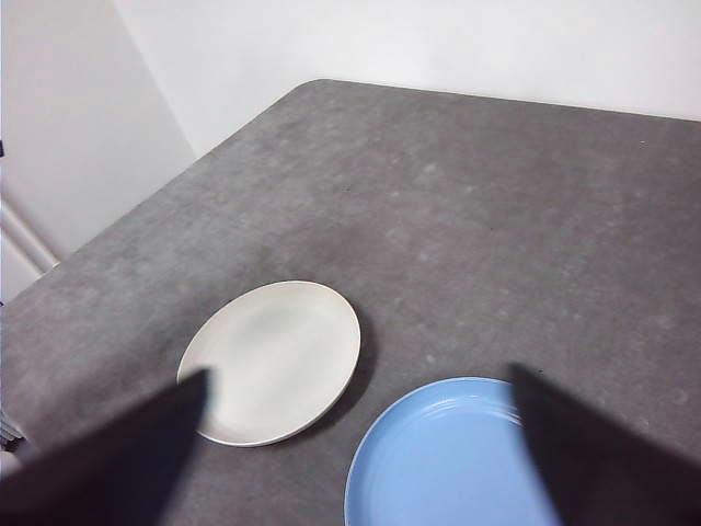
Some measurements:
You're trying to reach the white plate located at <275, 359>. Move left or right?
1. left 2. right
1
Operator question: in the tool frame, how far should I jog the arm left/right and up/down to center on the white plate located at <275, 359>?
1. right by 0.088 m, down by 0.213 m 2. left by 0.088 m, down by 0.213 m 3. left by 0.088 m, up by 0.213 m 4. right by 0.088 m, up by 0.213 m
2
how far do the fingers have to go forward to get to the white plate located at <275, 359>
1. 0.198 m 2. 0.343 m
2
